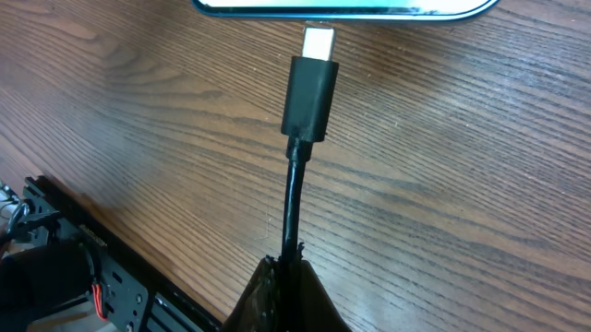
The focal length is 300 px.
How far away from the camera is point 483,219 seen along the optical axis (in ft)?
0.616

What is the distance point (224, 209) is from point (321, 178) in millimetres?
100

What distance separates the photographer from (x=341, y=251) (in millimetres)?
230

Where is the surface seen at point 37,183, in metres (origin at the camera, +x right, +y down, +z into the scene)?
(-0.333, 0.025, 0.386)

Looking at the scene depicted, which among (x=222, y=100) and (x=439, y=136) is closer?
(x=439, y=136)

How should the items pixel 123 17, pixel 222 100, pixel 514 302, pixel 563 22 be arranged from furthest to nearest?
pixel 123 17, pixel 222 100, pixel 514 302, pixel 563 22

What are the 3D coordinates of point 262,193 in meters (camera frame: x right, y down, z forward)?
(-0.026, 0.024, 0.256)

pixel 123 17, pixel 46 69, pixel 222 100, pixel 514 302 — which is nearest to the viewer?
pixel 514 302

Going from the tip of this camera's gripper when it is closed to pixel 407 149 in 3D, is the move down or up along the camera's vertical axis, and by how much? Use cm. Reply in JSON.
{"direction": "up", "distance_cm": 4.5}

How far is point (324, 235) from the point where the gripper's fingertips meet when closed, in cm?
14.4

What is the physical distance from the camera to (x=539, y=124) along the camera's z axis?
6.74 inches

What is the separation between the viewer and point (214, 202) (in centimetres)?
27.9

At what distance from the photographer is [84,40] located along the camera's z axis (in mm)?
338

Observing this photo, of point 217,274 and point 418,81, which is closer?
point 418,81

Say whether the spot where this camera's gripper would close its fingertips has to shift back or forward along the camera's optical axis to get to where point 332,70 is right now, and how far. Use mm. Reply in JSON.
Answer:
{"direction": "back", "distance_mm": 19}

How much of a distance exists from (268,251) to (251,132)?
10.4cm

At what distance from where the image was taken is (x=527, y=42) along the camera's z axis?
17.0 cm

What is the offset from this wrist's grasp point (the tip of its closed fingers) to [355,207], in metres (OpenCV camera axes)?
(0.047, -0.003, 0.128)

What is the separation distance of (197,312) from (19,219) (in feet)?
0.870

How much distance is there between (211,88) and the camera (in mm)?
268

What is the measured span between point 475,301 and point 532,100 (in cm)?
13.0

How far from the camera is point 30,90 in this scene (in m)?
0.397

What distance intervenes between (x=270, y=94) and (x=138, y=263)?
0.769 ft

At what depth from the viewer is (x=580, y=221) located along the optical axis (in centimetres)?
16.8

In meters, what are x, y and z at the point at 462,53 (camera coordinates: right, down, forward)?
(0.105, -0.069, 0.184)

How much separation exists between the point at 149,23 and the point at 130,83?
0.210 feet
